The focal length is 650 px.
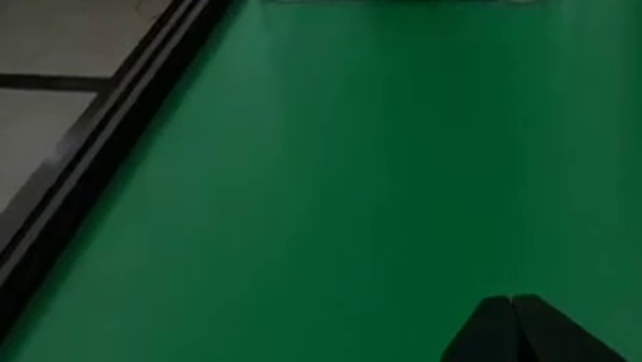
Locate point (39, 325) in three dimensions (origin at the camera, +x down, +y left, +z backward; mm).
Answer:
(71, 135, -342)

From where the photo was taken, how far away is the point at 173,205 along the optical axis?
1.246 ft

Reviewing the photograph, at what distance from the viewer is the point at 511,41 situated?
1.370 ft

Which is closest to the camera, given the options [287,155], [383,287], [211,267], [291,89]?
[383,287]

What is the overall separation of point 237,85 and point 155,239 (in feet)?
0.42

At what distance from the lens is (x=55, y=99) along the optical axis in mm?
2079

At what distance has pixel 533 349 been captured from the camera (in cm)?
7.9

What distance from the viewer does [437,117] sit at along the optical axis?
382mm

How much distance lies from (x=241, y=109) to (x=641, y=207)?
0.25 metres

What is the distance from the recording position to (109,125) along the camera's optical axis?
41.8cm

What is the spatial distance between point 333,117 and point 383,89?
0.123 feet

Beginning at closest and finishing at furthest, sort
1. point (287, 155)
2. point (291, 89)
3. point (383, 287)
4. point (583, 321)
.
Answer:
point (583, 321) → point (383, 287) → point (287, 155) → point (291, 89)

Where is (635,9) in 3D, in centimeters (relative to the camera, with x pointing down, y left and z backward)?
(-11.8, -21.1, -41.3)

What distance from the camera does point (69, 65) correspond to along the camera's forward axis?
220.6 centimetres

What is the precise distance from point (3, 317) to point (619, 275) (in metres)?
0.29

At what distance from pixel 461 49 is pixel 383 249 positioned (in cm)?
16.8

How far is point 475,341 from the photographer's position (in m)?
0.08

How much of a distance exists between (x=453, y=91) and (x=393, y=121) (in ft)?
0.14

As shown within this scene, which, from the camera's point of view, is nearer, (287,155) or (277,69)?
(287,155)

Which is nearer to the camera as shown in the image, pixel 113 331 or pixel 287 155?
pixel 113 331

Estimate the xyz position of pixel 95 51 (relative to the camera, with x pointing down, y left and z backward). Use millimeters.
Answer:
(-408, 696, -2237)

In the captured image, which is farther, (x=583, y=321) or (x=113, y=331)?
(x=113, y=331)

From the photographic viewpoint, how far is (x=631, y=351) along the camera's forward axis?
9.91 inches
